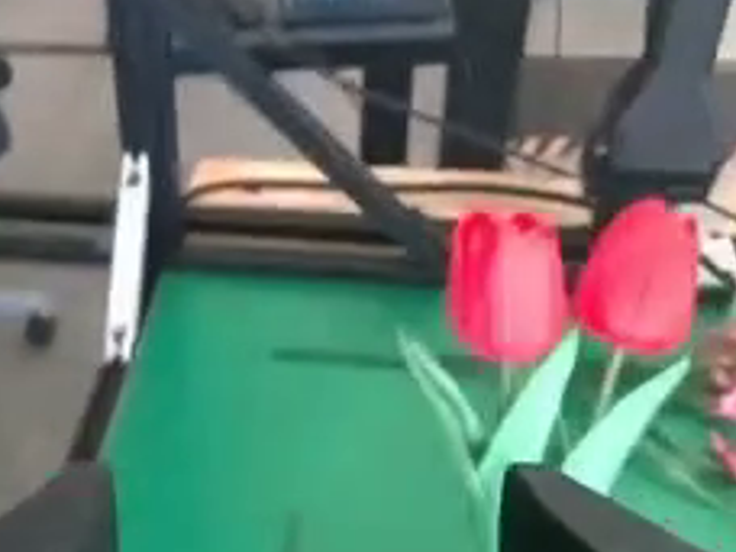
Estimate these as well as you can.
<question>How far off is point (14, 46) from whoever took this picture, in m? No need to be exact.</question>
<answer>Its depth is about 3.17 metres.</answer>
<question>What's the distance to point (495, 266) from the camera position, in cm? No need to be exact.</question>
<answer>Its depth is about 31 centimetres.</answer>
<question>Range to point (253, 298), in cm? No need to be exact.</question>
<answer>Estimated at 81 centimetres.</answer>
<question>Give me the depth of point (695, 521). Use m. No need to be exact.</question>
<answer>0.65 metres from the camera.</answer>
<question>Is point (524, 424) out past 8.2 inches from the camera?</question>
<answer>Yes.</answer>
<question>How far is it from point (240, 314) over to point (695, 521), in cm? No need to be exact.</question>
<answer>It's about 35 centimetres.</answer>
